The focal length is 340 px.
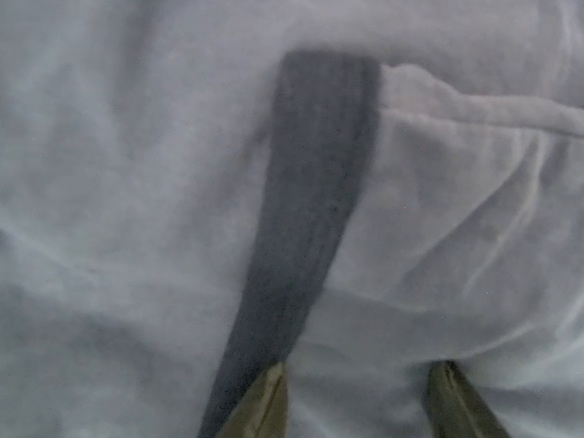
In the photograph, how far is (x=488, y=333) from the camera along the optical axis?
0.334 feet

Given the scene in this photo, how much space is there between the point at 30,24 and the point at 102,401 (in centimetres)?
9.2

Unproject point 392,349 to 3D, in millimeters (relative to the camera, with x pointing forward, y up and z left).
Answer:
(105, -38, -32)

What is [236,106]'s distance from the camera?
0.302ft

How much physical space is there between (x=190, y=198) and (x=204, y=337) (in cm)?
4.1

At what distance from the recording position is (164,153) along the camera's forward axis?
0.307 ft

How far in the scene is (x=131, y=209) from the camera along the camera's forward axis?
9.6 centimetres

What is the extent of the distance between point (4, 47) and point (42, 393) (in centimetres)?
8.2

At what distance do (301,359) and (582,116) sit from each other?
113 millimetres

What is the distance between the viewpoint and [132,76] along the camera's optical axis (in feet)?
0.293

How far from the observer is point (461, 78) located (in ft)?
0.297

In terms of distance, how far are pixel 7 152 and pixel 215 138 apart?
0.150ft

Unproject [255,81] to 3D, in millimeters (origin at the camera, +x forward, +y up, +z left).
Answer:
(91, 34, 9)

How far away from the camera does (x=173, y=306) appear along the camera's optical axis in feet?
0.351

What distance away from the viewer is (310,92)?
0.300 feet

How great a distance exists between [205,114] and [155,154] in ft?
0.053

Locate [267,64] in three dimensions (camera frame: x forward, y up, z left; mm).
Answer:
(90, 39, 6)

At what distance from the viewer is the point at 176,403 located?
0.111 meters
